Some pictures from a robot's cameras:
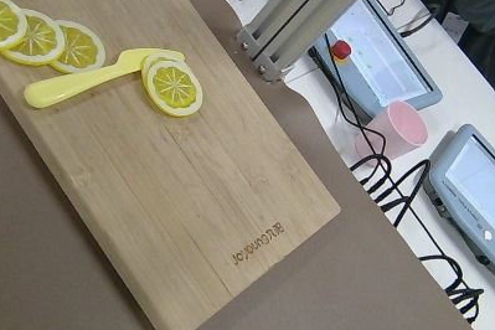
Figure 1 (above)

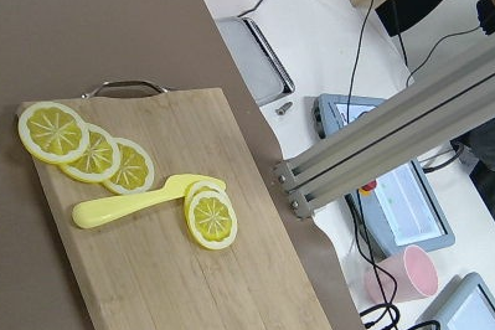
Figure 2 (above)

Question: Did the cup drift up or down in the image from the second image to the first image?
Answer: up

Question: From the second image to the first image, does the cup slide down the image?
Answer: no

